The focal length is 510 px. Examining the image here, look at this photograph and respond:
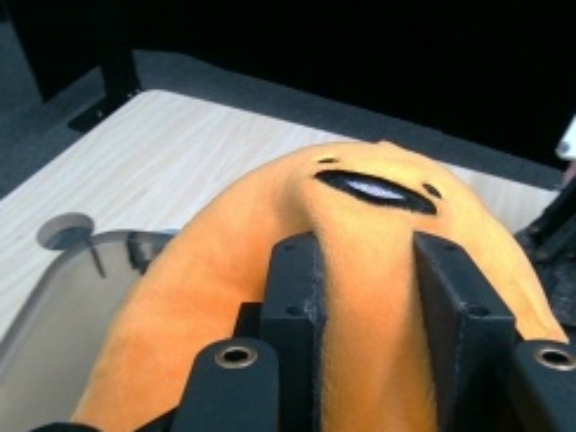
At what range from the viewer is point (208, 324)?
0.107 metres

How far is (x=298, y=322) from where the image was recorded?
7.6cm

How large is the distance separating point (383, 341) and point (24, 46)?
5.382ft

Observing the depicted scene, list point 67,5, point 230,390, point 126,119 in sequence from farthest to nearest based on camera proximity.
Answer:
point 67,5 > point 126,119 > point 230,390

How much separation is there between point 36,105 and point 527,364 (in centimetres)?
210.7

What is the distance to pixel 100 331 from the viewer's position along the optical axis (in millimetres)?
307

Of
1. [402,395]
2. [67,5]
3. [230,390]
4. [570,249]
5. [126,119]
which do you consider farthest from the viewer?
[67,5]

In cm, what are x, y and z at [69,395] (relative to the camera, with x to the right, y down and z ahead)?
(-12.0, 9.9, 28.3)

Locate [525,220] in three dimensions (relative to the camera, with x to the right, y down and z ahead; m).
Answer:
(0.232, 0.005, 0.488)

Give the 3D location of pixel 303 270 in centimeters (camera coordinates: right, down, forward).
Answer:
(0.3, 1.0, 9.0)

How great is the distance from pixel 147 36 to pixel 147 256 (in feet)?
4.741

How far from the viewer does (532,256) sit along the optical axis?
37.7 centimetres

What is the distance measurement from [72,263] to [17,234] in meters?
0.233

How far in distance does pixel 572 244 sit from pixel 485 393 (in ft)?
1.036

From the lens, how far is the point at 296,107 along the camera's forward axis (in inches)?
66.46

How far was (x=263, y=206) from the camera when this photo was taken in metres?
0.131

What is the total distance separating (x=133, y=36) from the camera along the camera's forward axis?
1.632m

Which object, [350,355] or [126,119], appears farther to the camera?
[126,119]

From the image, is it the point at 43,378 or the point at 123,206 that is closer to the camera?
the point at 43,378

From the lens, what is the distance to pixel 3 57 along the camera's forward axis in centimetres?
217.2

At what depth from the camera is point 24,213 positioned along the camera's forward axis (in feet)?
1.631

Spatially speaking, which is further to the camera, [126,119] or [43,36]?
[43,36]
